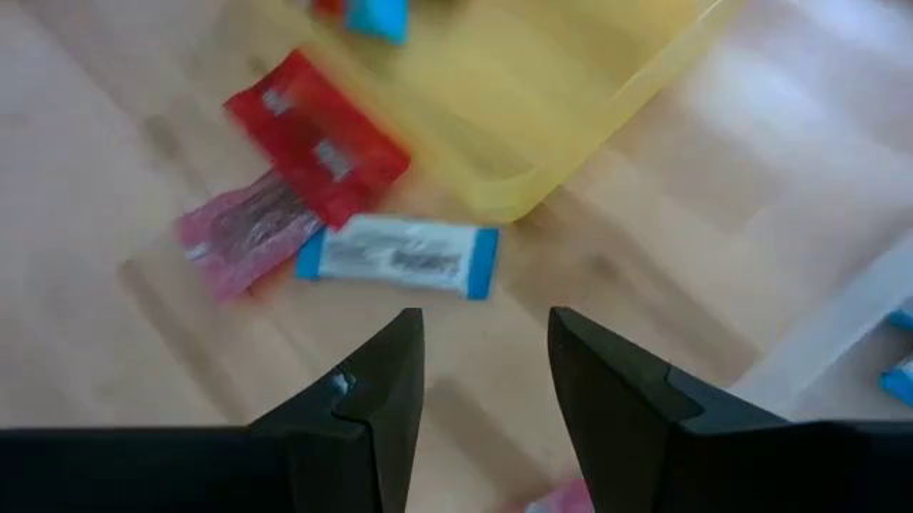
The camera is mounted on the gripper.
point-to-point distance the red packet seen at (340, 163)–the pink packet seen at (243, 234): 0.058 meters
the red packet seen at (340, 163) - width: 0.052 meters
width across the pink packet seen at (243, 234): 0.056 meters
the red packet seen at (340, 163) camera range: 0.223 meters
